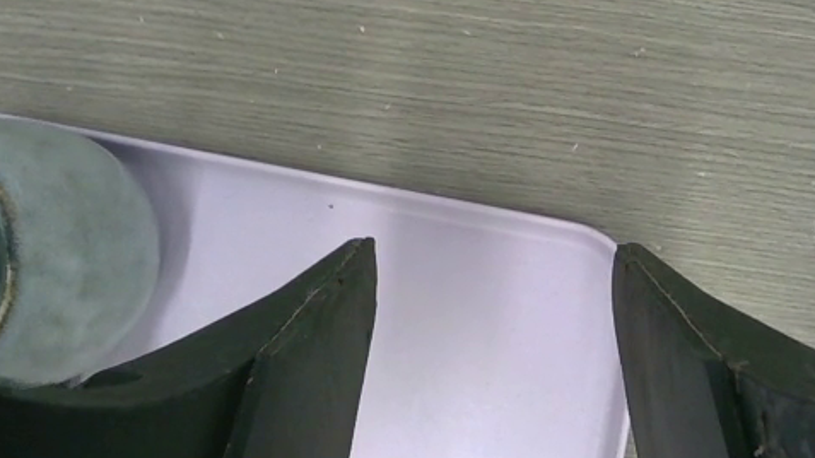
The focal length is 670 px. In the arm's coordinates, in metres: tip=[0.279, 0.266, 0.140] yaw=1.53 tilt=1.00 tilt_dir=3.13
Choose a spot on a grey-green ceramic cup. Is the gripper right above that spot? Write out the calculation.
Grey-green ceramic cup: at (60, 224)
Going straight down, the gripper lands at: (510, 258)
Error right in the picture ≈ -0.135 m
Error up in the picture ≈ 0.009 m
Picture right, in the arm's axes = (cos(yaw), sin(yaw)) = (cos(1.53), sin(1.53)) = (0.041, 0.999)
Picture up, in the arm's axes = (-sin(yaw), cos(yaw)) = (-0.999, 0.041)
Move = error right · picture right + error up · picture up = -0.135 · (0.041, 0.999) + 0.009 · (-0.999, 0.041) = (-0.015, -0.134) m
Target = tip + move = (0.279, 0.266) + (-0.015, -0.134) = (0.264, 0.132) m
Distance to move = √((-0.015)² + (-0.134)²) = 0.135 m
Lined up (within 0.02 m)? 0.135 ≥ 0.02, so no
